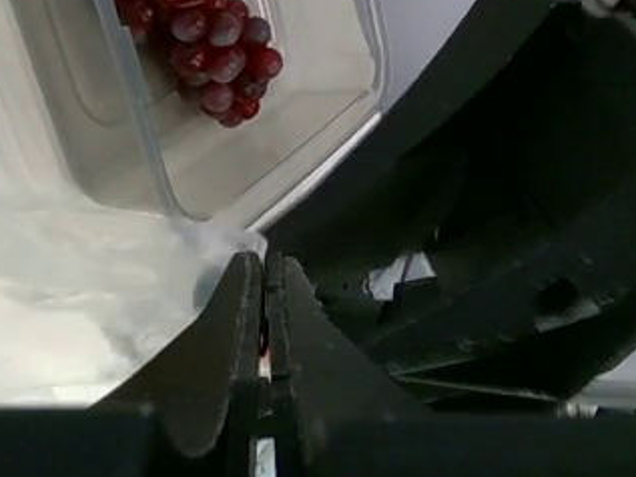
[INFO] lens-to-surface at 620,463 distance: 3 centimeters
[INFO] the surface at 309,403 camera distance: 8 centimeters
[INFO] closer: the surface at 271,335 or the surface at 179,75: the surface at 271,335
